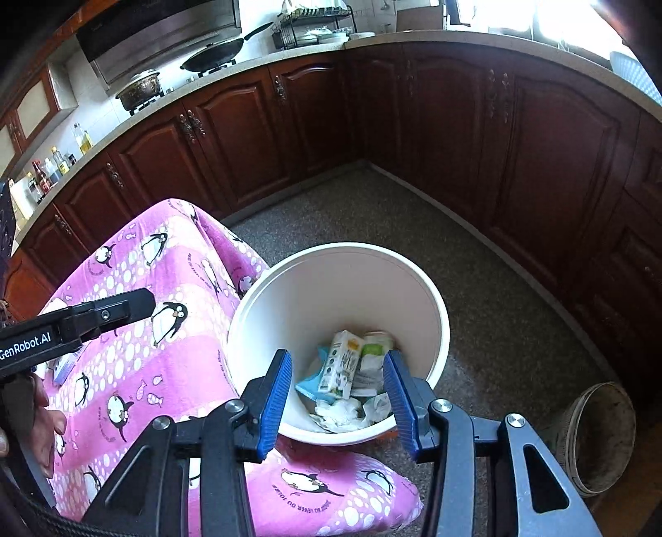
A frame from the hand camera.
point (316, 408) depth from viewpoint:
42 cm
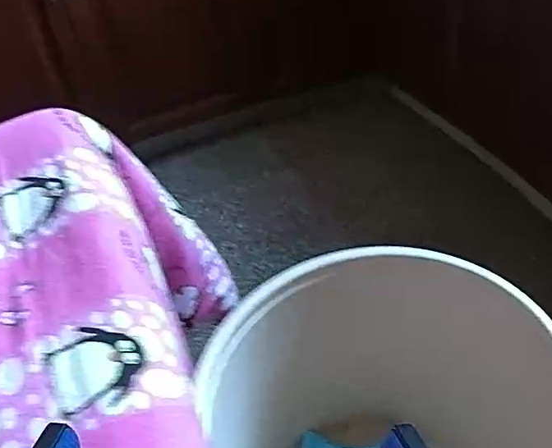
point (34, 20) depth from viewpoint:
101 cm
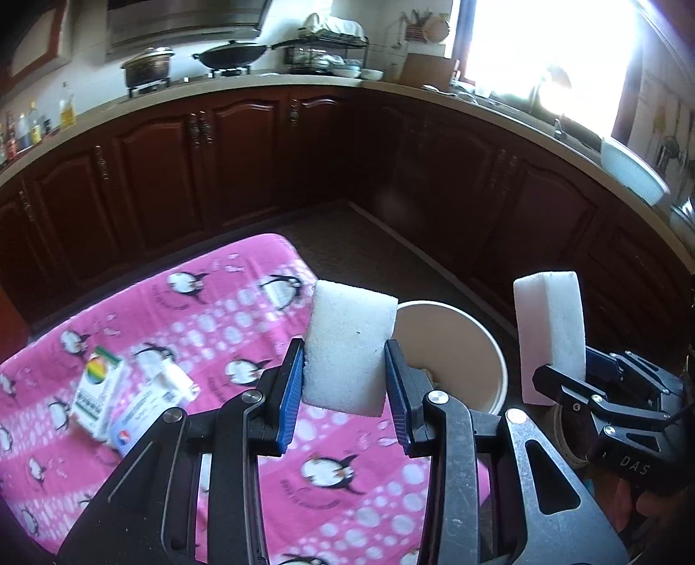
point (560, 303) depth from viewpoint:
13 cm
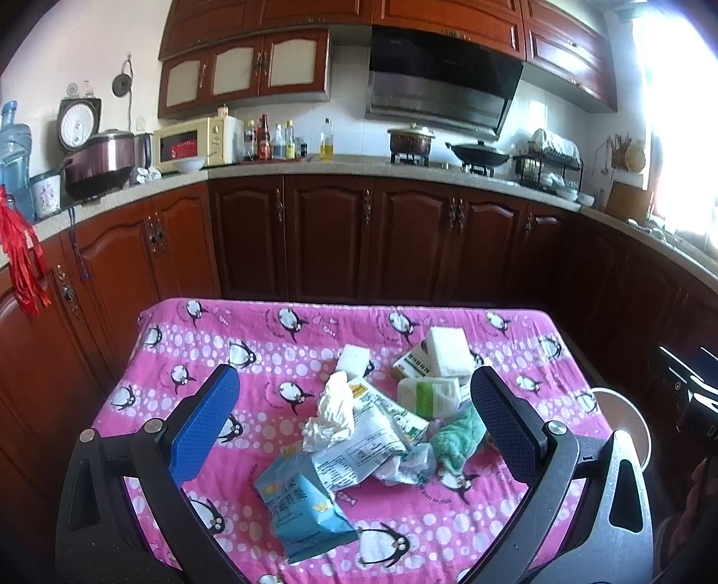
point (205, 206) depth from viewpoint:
116 cm
